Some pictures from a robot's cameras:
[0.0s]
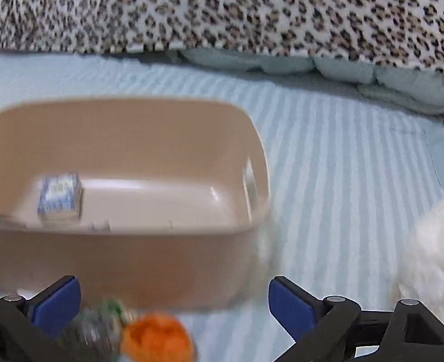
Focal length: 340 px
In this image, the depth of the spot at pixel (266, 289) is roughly three hundred three millimetres.
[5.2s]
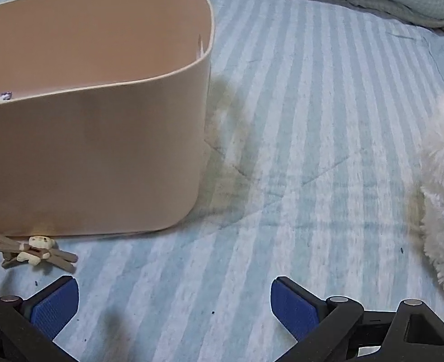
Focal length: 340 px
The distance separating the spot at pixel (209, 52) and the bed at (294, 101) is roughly one hundred eighty-six millimetres.
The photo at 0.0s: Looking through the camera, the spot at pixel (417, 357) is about fifty-eight millimetres away.
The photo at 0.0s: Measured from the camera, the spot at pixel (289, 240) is three hundred fifty-two millimetres away.
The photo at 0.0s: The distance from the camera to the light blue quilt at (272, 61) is six hundred eighty-eight millimetres.
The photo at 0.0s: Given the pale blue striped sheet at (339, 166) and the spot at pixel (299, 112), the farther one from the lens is the spot at pixel (299, 112).
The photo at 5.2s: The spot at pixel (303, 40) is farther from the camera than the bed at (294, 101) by ninety-eight millimetres.
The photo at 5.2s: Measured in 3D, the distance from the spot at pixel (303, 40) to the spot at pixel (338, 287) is three hundred thirty-two millimetres.
